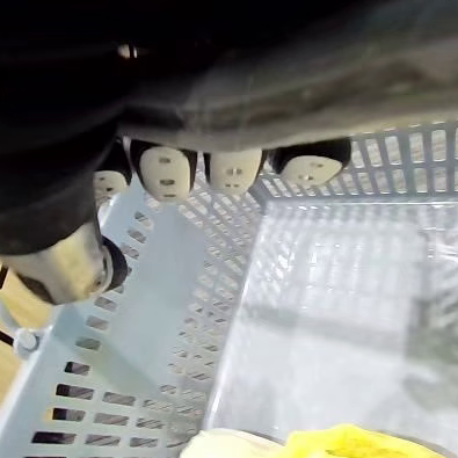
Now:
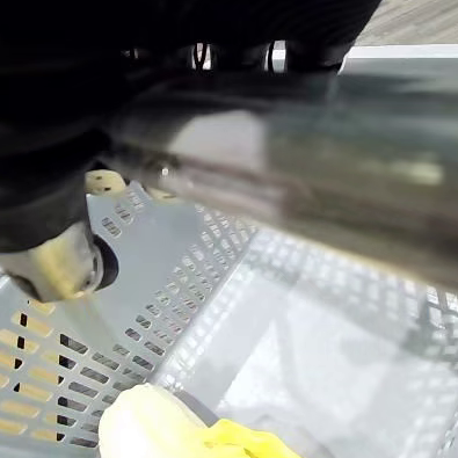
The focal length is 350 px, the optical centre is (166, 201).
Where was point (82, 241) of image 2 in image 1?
on the gripper
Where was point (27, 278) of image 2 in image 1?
on the gripper
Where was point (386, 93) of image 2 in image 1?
on the gripper
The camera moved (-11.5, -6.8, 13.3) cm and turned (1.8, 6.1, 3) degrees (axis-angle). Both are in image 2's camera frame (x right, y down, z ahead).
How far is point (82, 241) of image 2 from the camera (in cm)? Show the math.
In image 1: it moves with the camera, so can't triangulate
Estimated depth ≈ 8.9 cm
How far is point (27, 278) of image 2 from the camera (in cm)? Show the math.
In image 1: it moves with the camera, so can't triangulate
Estimated depth ≈ 8.9 cm
